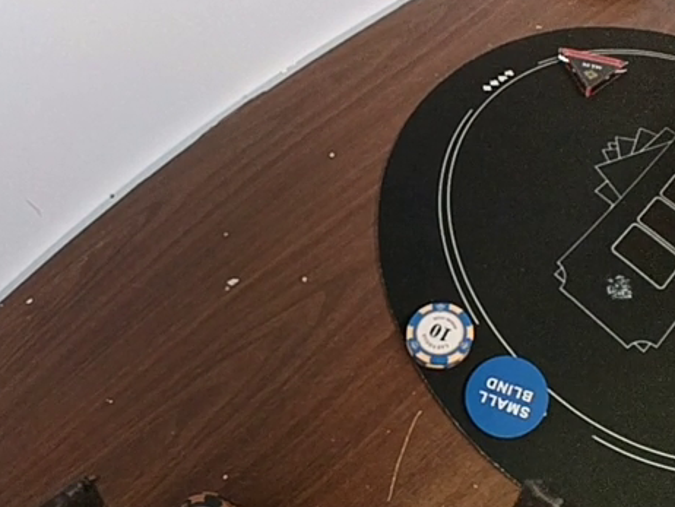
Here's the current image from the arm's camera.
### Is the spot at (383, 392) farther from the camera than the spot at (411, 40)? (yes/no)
No.

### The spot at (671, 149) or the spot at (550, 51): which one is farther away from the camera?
The spot at (550, 51).

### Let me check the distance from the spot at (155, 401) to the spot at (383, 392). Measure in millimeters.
Approx. 155 mm.

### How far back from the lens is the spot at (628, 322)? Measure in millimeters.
Approx. 270 mm.

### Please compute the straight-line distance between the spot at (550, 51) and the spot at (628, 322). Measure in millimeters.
Approx. 293 mm.

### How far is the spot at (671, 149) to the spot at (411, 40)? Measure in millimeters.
Approx. 287 mm.

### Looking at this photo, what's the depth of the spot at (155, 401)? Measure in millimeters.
Approx. 311 mm.

